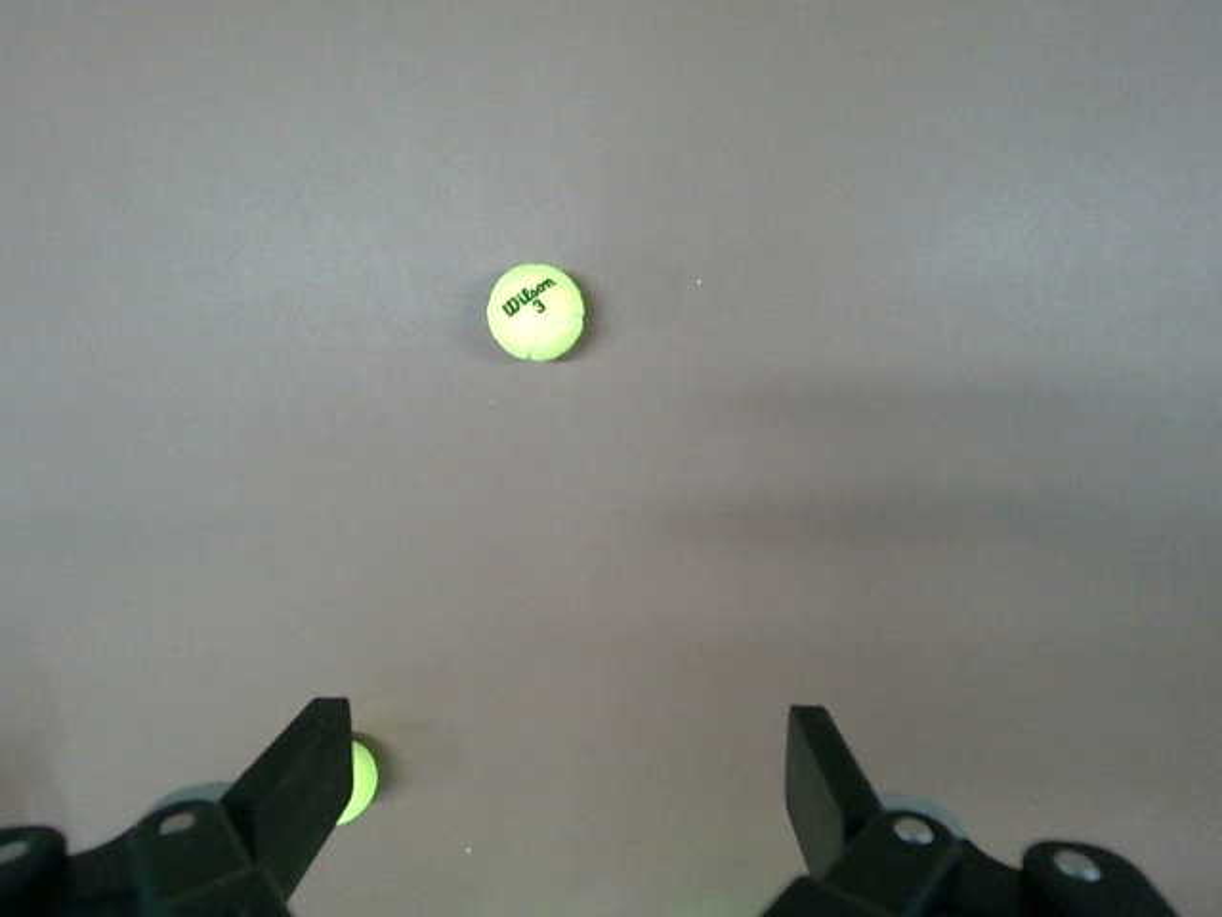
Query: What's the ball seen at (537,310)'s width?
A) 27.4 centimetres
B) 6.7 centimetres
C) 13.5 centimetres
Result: B) 6.7 centimetres
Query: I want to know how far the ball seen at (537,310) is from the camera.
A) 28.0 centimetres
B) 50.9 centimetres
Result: B) 50.9 centimetres
